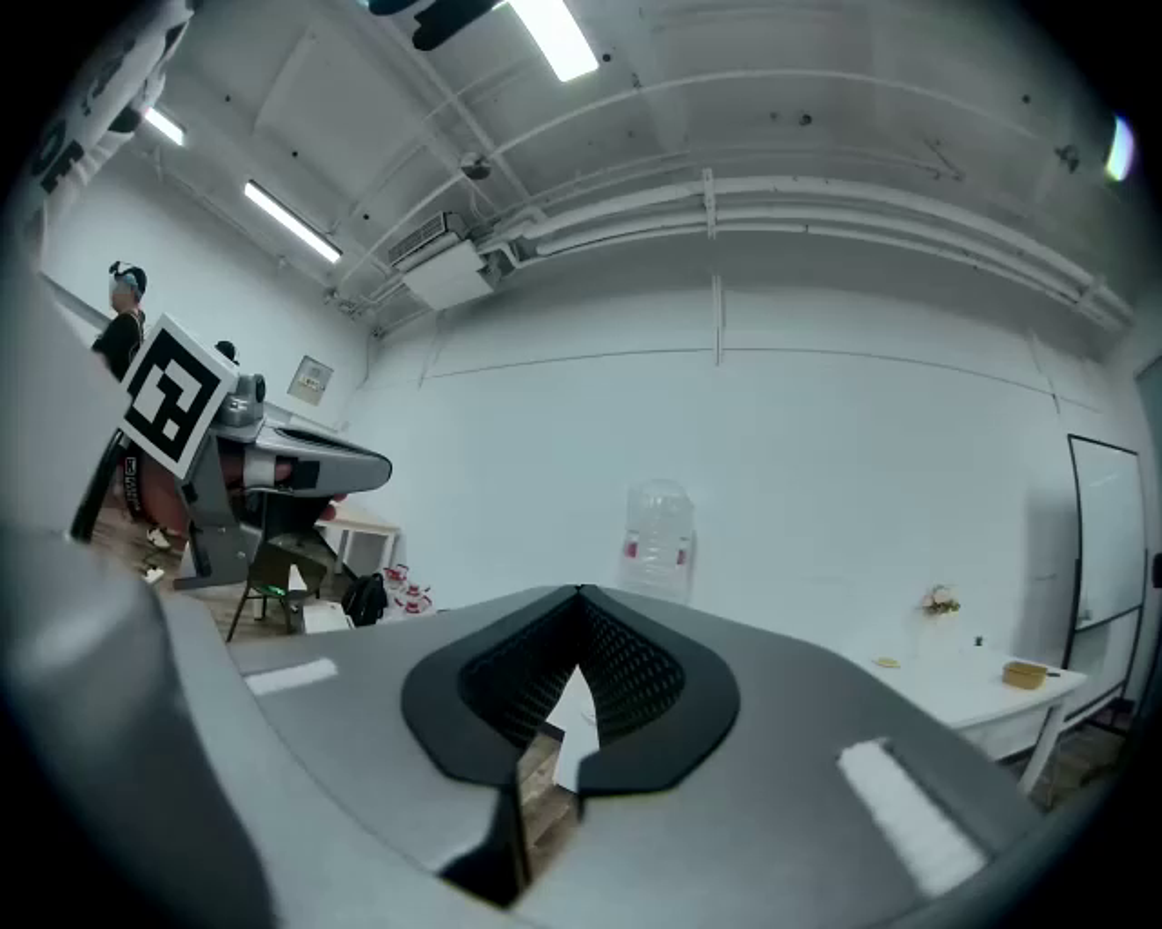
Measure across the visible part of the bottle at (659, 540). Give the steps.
Actual size ≈ 23.7 cm
Edges: (625, 537), (690, 543)
Apparent size = √((690 − 625)² + (543 − 537)²) = 65 px
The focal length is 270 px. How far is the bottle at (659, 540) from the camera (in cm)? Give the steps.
Distance = focal length × actual size / apparent size = 270 × 23.7 / 65 = 98.4 cm
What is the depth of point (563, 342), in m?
1.755
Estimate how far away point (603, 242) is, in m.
1.433
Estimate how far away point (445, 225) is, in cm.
154.8
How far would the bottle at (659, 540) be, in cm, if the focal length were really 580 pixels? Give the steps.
Distance = focal length × actual size / apparent size = 580 × 23.7 / 65 = 211.5 cm
